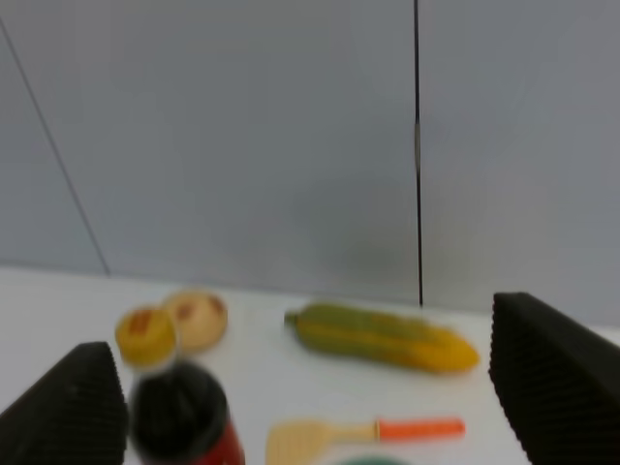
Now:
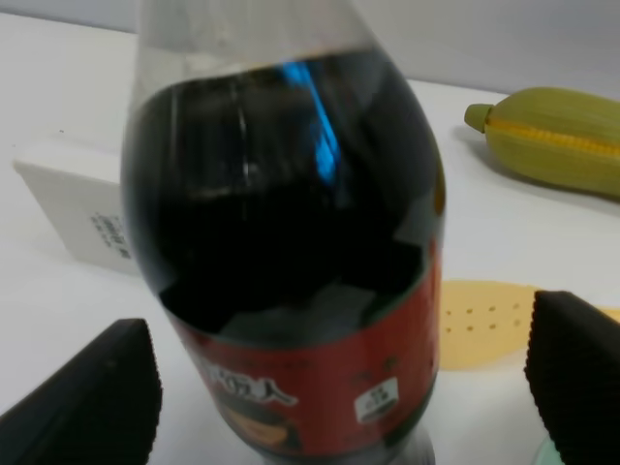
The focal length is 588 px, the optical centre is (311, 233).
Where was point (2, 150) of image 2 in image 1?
[7, 337]
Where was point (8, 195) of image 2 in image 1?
[18, 370]
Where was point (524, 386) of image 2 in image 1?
[328, 453]
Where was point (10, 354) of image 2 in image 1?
out of view
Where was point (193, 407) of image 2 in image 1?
out of view
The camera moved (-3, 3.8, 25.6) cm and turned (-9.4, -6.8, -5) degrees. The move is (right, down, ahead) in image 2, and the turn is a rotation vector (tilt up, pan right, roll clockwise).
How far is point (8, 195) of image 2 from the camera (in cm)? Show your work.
In image 1: (18, 370)
Lens distortion: small
Corrected for the turn = (18, 370) rotated by (9.4, 6.8, 5) degrees = (100, 246)
Shift in x = 100 − 8 = 92 px
Pixels from centre = 100 − 311 = -211 px
Depth = (focal length × move right − pixels from centre × move ahead) ÷ shift = (588 × (-3) − (-211) × 25.6) ÷ 92 = (-1764 − (-5401.6)) ÷ 92 = 3637.6 ÷ 92 = 39.5 cm
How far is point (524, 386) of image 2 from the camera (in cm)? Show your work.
In image 1: (328, 453)
Lens distortion: small
Corrected for the turn = (328, 453) rotated by (9.4, 6.8, 5) degrees = (382, 353)
Shift in x = 382 − 524 = -142 px
Pixels from centre = 382 − 311 = 71 px
Depth = (focal length × move right − pixels from centre × move ahead) ÷ shift = (588 × (-3) − 71 × 25.6) ÷ (-142) = (-1764 − 1817.6) ÷ (-142) = -3581.6 ÷ (-142) = 25.2 cm
